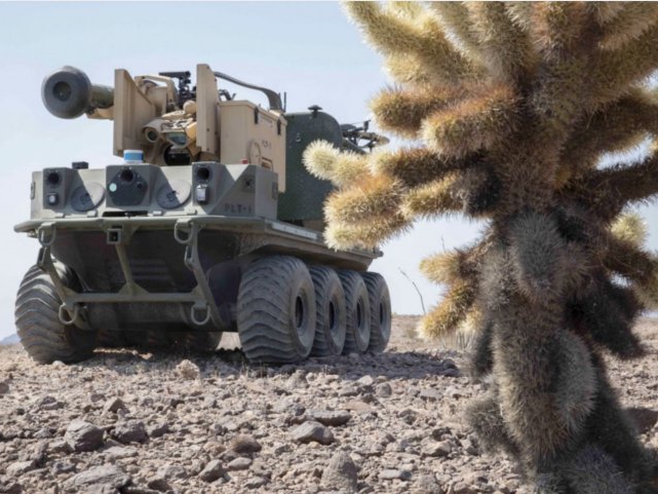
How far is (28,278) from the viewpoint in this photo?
10821 millimetres

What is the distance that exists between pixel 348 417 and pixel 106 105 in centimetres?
586

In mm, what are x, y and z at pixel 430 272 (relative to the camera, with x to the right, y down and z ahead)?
(460, 116, 4950)

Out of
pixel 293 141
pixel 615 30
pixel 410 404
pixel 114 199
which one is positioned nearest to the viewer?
pixel 615 30

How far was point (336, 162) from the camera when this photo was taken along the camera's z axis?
16.5ft

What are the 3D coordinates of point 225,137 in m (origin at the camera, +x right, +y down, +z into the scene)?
(-1.05, -1.11, 11.05)

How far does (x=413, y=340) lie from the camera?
56.2 feet

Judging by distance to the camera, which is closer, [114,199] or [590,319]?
[590,319]

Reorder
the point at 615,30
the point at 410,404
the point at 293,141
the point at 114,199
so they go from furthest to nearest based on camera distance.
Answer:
the point at 293,141 → the point at 114,199 → the point at 410,404 → the point at 615,30

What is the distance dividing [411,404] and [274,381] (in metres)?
1.58

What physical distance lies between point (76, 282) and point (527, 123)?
7.11 m

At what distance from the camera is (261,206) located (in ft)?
32.8

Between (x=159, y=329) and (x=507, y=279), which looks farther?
(x=159, y=329)

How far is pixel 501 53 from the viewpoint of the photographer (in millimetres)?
4375

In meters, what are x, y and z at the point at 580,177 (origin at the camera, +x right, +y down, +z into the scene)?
(1.13, -0.31, 4.91)

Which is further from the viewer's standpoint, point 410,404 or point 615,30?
point 410,404

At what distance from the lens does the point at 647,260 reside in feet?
16.3

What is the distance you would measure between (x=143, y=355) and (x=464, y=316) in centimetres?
742

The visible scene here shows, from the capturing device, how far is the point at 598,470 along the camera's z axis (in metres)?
4.66

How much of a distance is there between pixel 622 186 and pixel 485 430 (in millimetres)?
1250

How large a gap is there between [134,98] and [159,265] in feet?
7.05

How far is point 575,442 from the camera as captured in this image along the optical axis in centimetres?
471

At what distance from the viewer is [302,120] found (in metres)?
12.7
